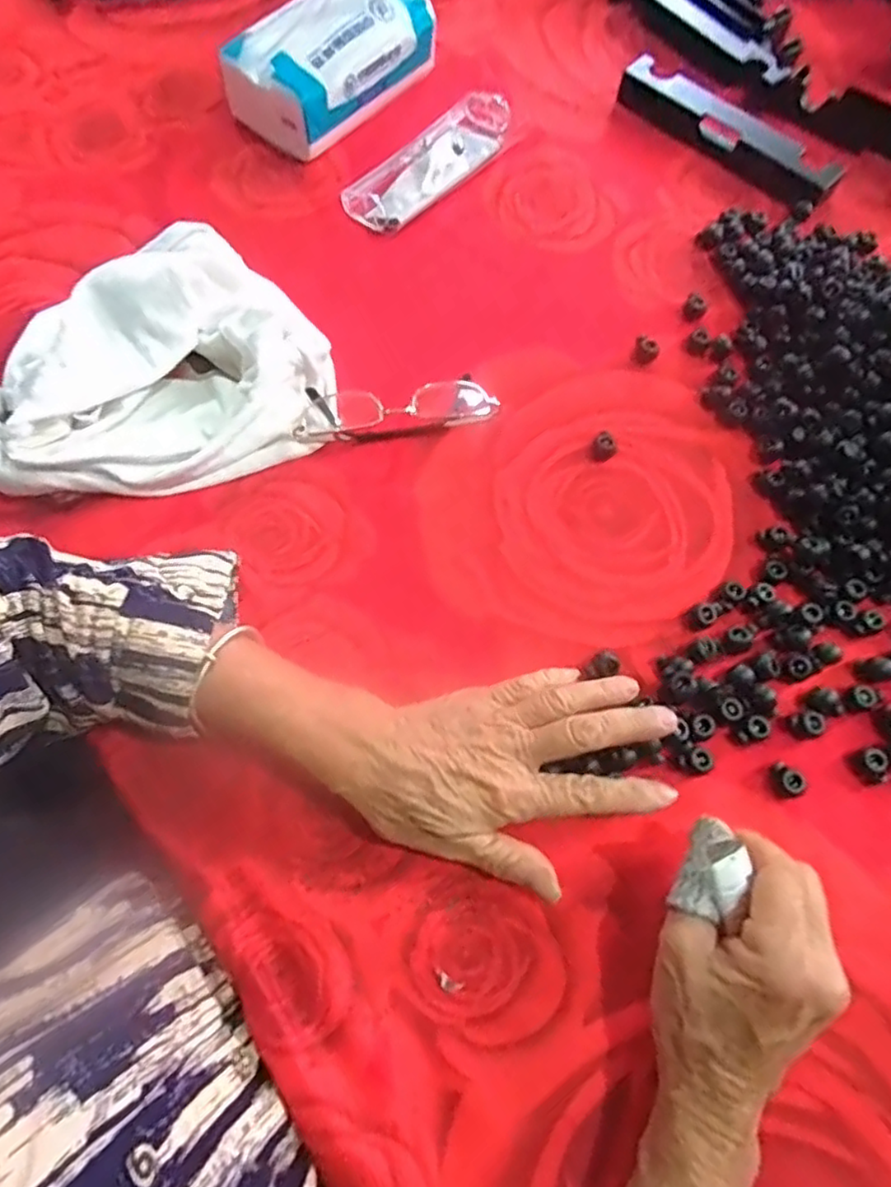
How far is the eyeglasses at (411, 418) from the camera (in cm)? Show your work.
Edges: (304, 416), (500, 406)
True size ≈ 13.0 cm
Size in the image = √((500 − 304)² + (416 − 406)²) = 196 px
Focal length ≈ 650 px
Distance = focal length × true size ÷ size in the image = 650 × 13.0 ÷ 196 = 43.1 cm
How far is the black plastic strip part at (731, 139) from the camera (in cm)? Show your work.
Edges: (623, 73), (828, 195)
True size ≈ 19.2 cm
Size in the image = √((828 − 623)² + (195 − 73)²) = 239 px
Distance = focal length × true size ÷ size in the image = 650 × 19.2 ÷ 239 = 52.2 cm
